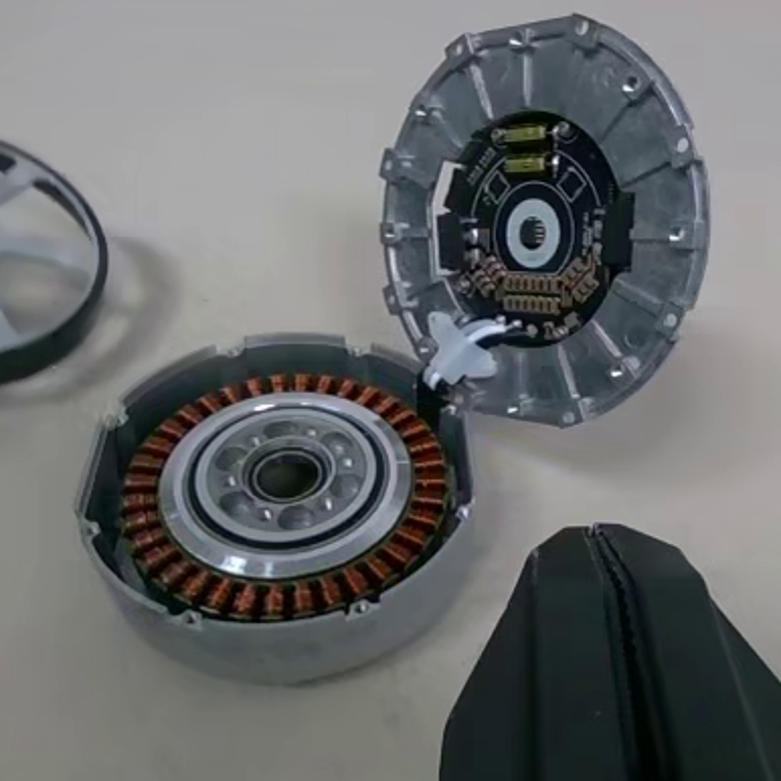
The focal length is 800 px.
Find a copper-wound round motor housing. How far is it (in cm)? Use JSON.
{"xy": [278, 492], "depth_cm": 19.3}
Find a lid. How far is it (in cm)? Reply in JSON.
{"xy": [543, 225], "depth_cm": 18.7}
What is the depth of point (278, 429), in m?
0.20
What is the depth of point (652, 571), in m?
0.08
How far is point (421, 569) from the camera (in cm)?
17.3
